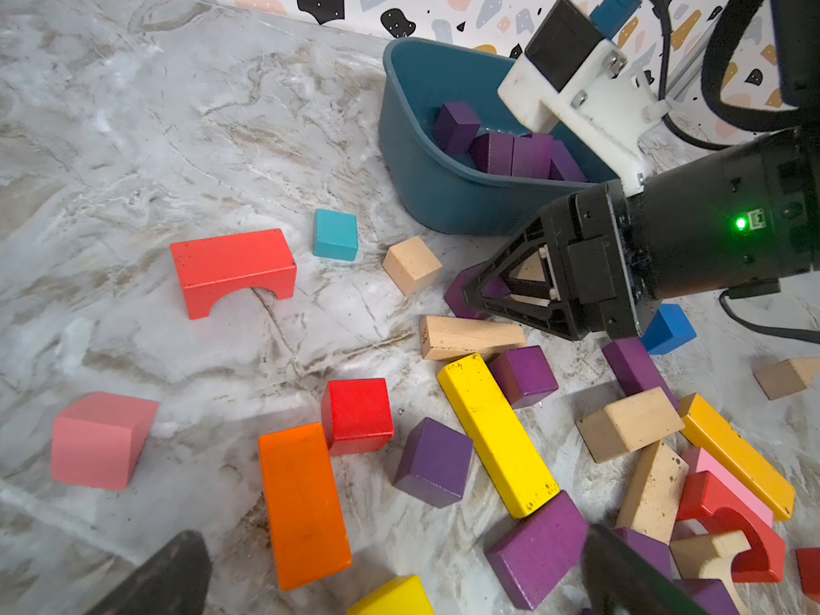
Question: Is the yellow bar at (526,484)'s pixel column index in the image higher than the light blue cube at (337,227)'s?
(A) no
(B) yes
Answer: B

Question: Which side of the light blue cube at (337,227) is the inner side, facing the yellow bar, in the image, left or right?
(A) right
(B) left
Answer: A

